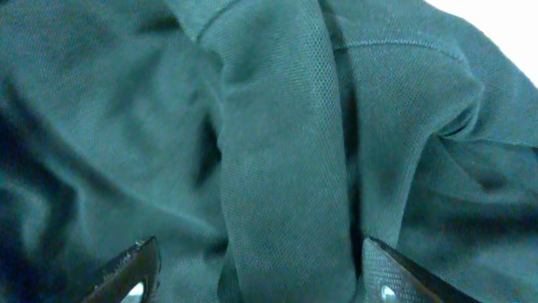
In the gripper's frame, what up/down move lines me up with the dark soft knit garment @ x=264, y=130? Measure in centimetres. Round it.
4 cm up

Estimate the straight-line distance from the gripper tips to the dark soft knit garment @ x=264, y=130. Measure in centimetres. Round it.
About 4 cm

